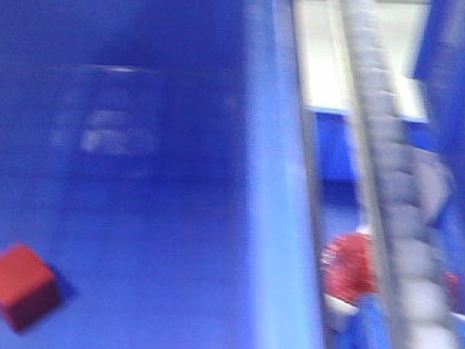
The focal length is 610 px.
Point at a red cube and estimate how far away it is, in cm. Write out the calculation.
Position in the image: (20, 284)
Opposite edges: (1, 253), (40, 316)
Size in the image = √((40 - 1)² + (316 - 253)²) = 74 px
Actual size ≈ 4.7 cm
Distance = focal length · actual size / size in the image = 610 · 4.7 / 74 = 38.7 cm
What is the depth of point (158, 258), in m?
0.437
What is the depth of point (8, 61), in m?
0.588
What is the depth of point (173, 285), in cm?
42.1
